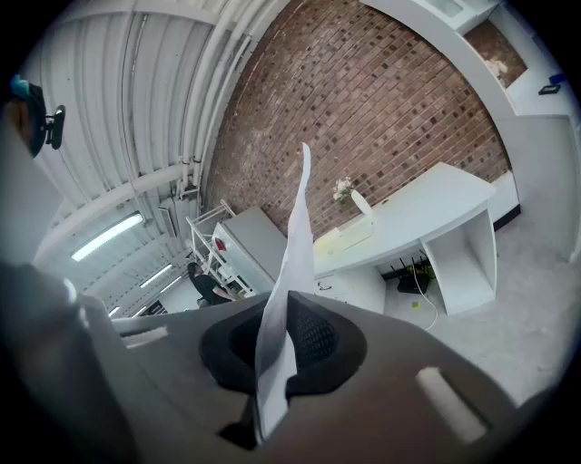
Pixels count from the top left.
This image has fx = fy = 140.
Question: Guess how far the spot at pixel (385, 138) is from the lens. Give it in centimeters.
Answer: 72.1 centimeters

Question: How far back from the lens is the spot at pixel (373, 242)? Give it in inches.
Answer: 24.3 inches

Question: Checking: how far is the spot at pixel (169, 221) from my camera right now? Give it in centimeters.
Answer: 215.0 centimeters

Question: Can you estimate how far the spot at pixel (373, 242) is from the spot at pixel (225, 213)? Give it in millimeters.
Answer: 2037 millimeters

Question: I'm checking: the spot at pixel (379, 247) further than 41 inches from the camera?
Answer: no

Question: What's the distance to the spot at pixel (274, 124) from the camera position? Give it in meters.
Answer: 1.069 meters

